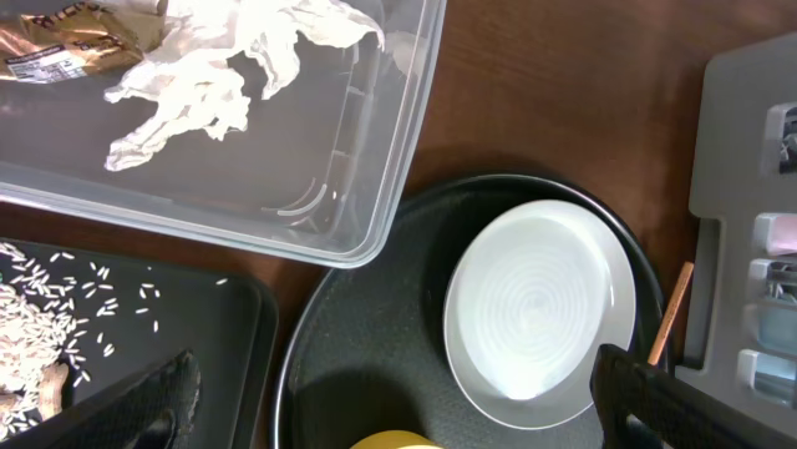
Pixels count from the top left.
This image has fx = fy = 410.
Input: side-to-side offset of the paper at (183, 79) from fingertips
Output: left by 0.122 m
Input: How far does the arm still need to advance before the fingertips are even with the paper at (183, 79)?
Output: 0.170 m
